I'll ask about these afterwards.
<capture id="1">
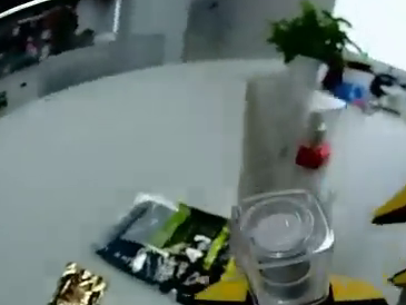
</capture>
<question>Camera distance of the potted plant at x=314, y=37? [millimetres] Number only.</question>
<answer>751</answer>
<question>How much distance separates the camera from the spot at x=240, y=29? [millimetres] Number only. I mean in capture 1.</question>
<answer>2621</answer>
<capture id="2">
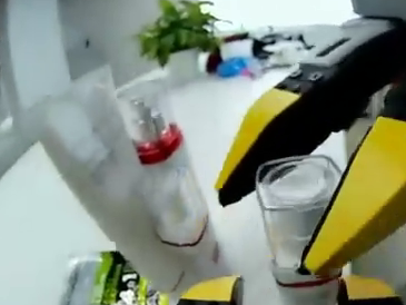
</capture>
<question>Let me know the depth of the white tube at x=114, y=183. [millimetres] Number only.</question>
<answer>123</answer>
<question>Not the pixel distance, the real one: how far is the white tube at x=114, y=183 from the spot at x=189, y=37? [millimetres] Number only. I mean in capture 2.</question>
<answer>801</answer>
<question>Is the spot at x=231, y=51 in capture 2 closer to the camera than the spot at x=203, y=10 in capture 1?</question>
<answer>Yes</answer>
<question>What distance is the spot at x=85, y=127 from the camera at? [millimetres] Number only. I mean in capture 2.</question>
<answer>110</answer>
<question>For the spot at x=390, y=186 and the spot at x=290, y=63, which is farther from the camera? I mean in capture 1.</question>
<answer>spot at x=290, y=63</answer>
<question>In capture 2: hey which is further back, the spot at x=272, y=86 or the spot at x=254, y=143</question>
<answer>spot at x=272, y=86</answer>
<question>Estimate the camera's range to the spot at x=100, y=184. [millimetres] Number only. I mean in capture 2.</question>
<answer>115</answer>
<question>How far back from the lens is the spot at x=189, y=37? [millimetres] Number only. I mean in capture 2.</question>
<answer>798</answer>
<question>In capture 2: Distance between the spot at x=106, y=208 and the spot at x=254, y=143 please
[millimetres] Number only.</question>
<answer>86</answer>
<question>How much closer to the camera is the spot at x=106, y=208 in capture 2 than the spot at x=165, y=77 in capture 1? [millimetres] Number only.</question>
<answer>784</answer>
